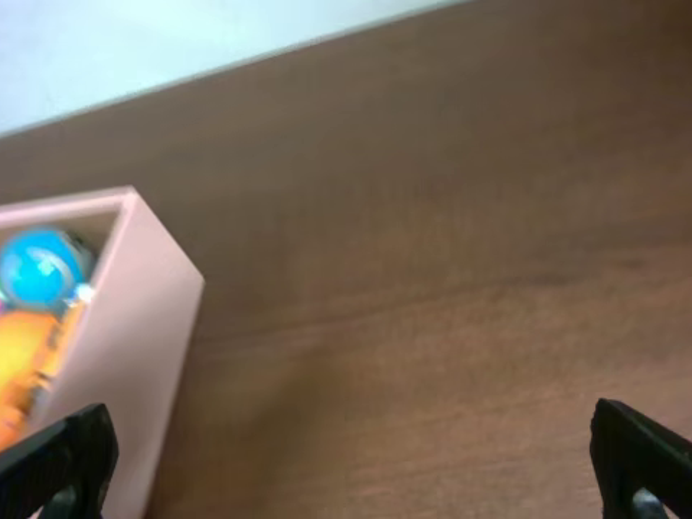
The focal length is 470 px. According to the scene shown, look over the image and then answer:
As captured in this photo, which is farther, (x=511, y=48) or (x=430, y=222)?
(x=511, y=48)

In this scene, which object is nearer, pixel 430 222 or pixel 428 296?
pixel 428 296

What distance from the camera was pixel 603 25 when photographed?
0.476m

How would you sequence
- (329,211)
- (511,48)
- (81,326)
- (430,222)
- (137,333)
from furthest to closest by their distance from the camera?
(511,48) > (329,211) > (430,222) > (137,333) > (81,326)

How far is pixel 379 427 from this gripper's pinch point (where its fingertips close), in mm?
196

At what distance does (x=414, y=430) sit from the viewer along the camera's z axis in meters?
0.273

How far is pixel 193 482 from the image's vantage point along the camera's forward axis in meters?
0.283

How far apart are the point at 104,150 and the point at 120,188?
8.6cm

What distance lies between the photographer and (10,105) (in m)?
0.578

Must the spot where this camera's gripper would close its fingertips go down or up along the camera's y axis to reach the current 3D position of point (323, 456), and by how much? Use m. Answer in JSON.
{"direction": "down", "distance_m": 0.082}

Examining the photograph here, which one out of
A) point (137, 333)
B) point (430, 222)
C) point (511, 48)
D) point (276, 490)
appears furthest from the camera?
point (511, 48)

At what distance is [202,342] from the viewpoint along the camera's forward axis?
34.5 centimetres

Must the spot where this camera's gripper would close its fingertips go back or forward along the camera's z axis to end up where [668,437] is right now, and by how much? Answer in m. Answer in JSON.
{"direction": "back", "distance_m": 0.020}

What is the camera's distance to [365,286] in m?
0.344

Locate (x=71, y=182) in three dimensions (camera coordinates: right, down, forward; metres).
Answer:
(-0.305, -0.086, 0.512)

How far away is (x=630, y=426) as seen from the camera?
8.1cm

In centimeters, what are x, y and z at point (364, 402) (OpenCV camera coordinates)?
(1.1, 8.9, 29.0)

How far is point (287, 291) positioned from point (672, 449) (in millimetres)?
299

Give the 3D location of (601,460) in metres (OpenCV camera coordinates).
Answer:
(0.050, 0.039, 0.091)

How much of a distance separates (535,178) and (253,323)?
0.809 feet

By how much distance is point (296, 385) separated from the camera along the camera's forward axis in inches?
12.08

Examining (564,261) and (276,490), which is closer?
(276,490)

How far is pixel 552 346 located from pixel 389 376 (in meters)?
0.101

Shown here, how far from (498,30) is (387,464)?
0.465m

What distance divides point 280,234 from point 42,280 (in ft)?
0.572

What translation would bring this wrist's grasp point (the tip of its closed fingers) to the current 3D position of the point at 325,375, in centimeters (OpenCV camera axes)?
(-1.2, 4.1, 21.2)

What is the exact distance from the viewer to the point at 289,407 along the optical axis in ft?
0.980
